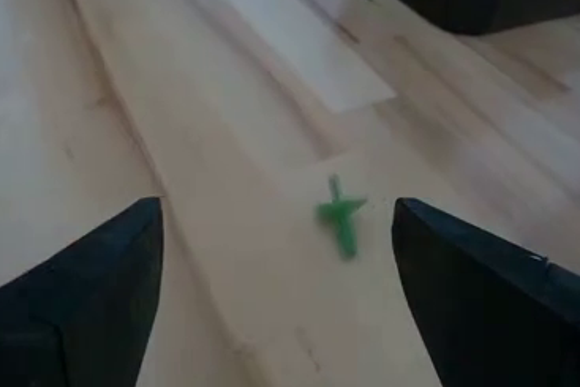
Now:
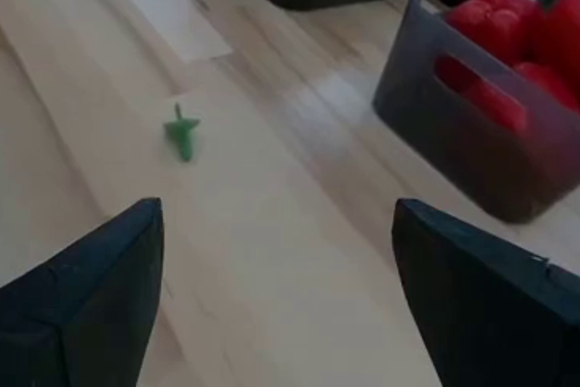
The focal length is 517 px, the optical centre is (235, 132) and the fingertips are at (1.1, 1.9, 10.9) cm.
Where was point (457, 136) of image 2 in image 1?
out of view
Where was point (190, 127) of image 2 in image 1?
[352, 209]
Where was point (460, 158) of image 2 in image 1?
out of view
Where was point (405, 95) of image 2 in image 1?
out of view
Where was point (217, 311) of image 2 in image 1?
out of view
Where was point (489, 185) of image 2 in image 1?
out of view
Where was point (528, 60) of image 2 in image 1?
out of view
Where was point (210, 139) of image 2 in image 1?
[379, 221]
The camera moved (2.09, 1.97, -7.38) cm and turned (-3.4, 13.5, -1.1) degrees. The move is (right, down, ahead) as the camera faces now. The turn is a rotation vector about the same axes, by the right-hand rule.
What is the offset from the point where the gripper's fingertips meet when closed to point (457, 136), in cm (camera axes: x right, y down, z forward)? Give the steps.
Match in image 1: out of view, so can't triangulate
Estimated depth ≈ 29.1 cm
Right of the camera = (x − centre x) × depth ÷ focal length = (457 − 235) × 29.1 ÷ 517 = 12.5 cm
Down from the camera = (y − centre y) × depth ÷ focal length = (136 − 132) × 29.1 ÷ 517 = 0.2 cm
From the fingertips = (right, down, depth) − fingertips = (12.5, 0.2, 29.1) − (1.1, 1.9, 10.9) = (11.4, -1.7, 18.2) cm
Between the fingers? no
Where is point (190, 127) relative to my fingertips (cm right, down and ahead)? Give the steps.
Match in image 1: (352, 209)
Lens distortion: small
Corrected for the turn = (352, 209) rotated by (3.4, -13.5, 1.1) degrees = (227, 177)
Parallax in y = 177 − 127 = 50 px
Pixels from centre = 177 − 132 = 45 px
Depth = (focal length × move down − pixels from centre × move ahead) ÷ parallax = (517 × 1.97 − 45 × (-7.38)) ÷ 50 = (1018.49 − (-332.1)) ÷ 50 = 1350.59 ÷ 50 = 27.0 cm
Right of the camera = (x − centre x) × depth ÷ focal length = (190 − 235) × 27.0 ÷ 517 = -2.4 cm
Down from the camera = (y − centre y) × depth ÷ focal length = (127 − 132) × 27.0 ÷ 517 = -0.3 cm
From the fingertips = (right, down, depth) − fingertips = (-2.4, -0.3, 27.0) − (1.1, 1.9, 10.9) = (-3.5, -2.2, 16.1) cm
Between the fingers? no
